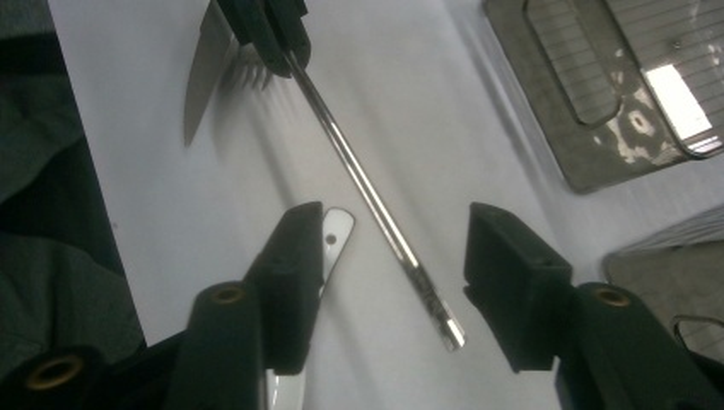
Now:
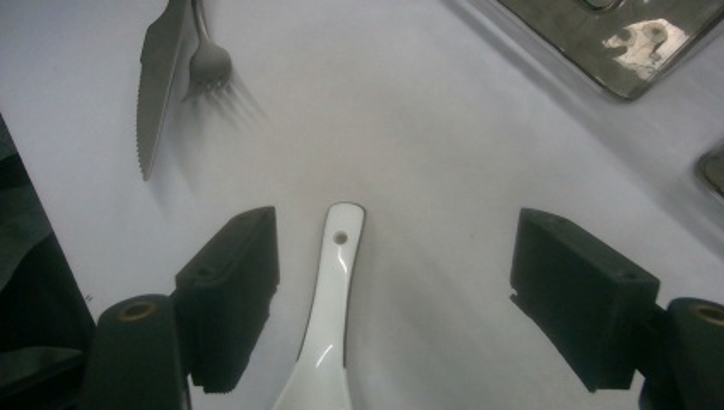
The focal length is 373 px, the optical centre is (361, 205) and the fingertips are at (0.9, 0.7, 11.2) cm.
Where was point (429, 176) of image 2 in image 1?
[412, 206]
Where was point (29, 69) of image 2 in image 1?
out of view
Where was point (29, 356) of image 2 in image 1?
[41, 244]
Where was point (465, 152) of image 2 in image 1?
[445, 195]
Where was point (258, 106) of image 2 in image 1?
[291, 101]
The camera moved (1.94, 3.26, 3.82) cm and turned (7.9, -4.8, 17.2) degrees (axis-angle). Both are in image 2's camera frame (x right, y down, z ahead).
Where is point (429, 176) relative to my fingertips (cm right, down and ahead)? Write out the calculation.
Same point in image 1: (412, 206)
Lens distortion: small
With the camera's turn undone = (412, 206) rotated by (-7.9, 4.8, -17.2) degrees = (450, 237)
Parallax in y = 237 - 176 = 61 px
Pixels from centre = 237 - 205 = 32 px
Depth = (focal length · move down - pixels from centre · move ahead) / parallax = (373 · 3.26 - 32 · 3.82) / 61 = (1215.98 - 122.24) / 61 = 1093.74 / 61 = 17.9 cm
Right of the camera = (x - centre x) · depth / focal length = (429 - 361) · 17.9 / 373 = 3.3 cm
Down from the camera = (y - centre y) · depth / focal length = (176 - 205) · 17.9 / 373 = -1.4 cm
Offset = (right, down, depth) - fingertips = (3.3, -1.4, 17.9) - (0.9, 0.7, 11.2) = (2.4, -2.1, 6.7) cm
Between the fingers? no
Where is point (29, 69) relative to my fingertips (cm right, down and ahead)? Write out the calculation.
Same point in image 1: out of view, so can't triangulate
Estimated depth ≈ 21.3 cm
Right of the camera = (x - centre x) · depth / focal length = (29 - 361) · 21.3 / 373 = -19.0 cm
Down from the camera = (y - centre y) · depth / focal length = (69 - 205) · 21.3 / 373 = -7.8 cm
Offset = (right, down, depth) - fingertips = (-19.0, -7.8, 21.3) - (0.9, 0.7, 11.2) = (-19.9, -8.5, 10.1) cm
Between the fingers? no
